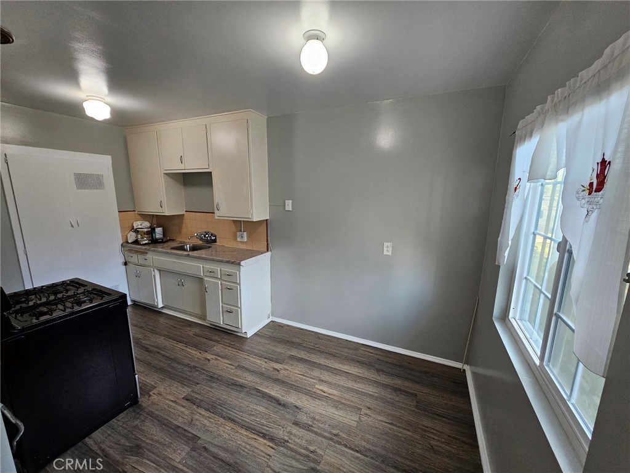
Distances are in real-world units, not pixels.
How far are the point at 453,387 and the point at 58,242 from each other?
4.26 m

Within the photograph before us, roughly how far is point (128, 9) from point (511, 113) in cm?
230

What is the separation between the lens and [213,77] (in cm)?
178

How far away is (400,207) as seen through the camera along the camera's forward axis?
2242 millimetres

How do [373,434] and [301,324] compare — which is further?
[301,324]

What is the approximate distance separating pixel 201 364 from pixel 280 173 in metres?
2.10

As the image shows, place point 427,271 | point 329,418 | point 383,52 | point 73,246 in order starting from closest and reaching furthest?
1. point 383,52
2. point 329,418
3. point 427,271
4. point 73,246

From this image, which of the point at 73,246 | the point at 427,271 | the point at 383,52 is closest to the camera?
the point at 383,52

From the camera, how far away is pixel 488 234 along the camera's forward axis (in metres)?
1.96

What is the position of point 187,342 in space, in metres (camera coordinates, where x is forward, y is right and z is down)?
(2.58, -1.39, 1.15)

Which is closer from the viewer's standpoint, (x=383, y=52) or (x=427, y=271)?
(x=383, y=52)

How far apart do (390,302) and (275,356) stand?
128 cm

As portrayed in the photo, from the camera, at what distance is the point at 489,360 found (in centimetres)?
159

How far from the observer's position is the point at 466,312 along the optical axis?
7.00ft

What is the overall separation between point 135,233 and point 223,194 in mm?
1643

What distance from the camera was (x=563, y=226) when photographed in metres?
0.79

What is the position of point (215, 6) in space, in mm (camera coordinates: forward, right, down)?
(1103, -467, -1072)

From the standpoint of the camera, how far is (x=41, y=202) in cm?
249

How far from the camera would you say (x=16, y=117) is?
2.40m

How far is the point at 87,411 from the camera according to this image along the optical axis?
61.0 inches

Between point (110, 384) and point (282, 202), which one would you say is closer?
point (110, 384)

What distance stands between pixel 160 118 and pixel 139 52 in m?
1.55

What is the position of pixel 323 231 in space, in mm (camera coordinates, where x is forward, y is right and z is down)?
(2602, 91, -51)
